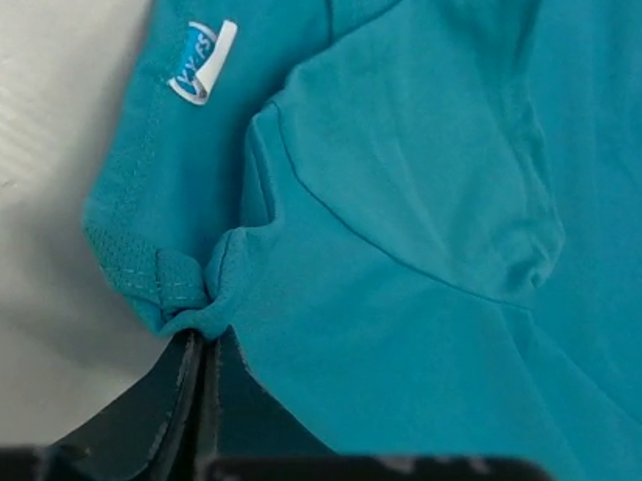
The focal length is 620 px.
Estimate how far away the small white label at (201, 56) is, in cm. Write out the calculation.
Real size ≈ 2.5 cm
Opposite edges: (185, 100), (212, 30)
Size in pixels = √((212 - 185)² + (100 - 30)²) = 75 px
Depth = focal length × real size / size in pixels = 620 × 2.5 / 75 = 20.7 cm
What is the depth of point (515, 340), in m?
0.291
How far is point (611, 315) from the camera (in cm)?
34.2
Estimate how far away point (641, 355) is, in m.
0.364
